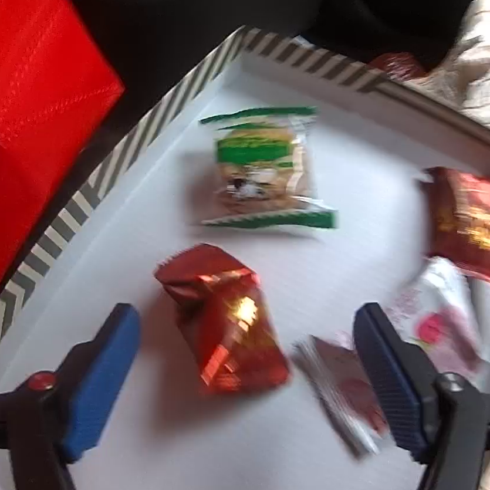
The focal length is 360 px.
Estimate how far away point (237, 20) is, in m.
0.245
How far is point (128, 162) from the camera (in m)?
0.186
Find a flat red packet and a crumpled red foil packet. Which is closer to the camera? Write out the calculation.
Flat red packet: pixel (467, 225), depth ~ 15.5 cm
Crumpled red foil packet: pixel (227, 326), depth ~ 13.4 cm
Depths: 13.4 < 15.5
Answer: crumpled red foil packet
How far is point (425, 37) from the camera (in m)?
0.581
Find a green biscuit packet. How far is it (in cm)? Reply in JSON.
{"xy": [262, 172], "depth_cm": 17.5}
